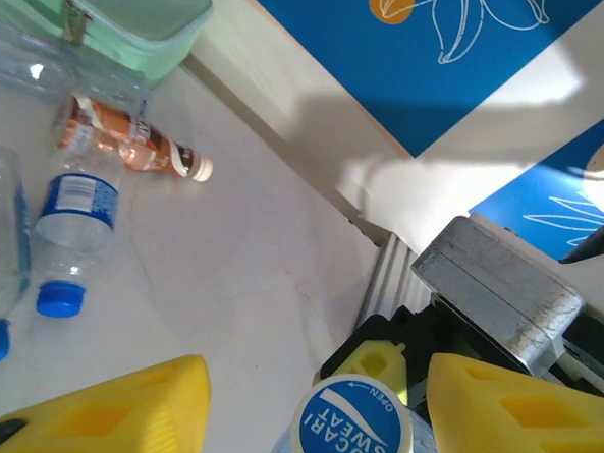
**Compute the depth of the surface at 140,197 in camera coordinates. Answer in m. Answer in a sentence.**
Looking through the camera, the surface at 140,197 is about 0.434 metres away.

**I need to know: is the surface at 299,387 over 0.2 metres from the camera?**
yes

**What's the distance from my viewpoint to the surface at 57,45, in m? Answer in a sentence.**
Relative to the camera, the surface at 57,45 sits at a depth of 0.418 metres.

**Tell me the distance between the surface at 299,387 and the surface at 140,197. Answer in m. Answer in a sentence.**
The direct distance between the surface at 299,387 and the surface at 140,197 works out to 0.265 metres.

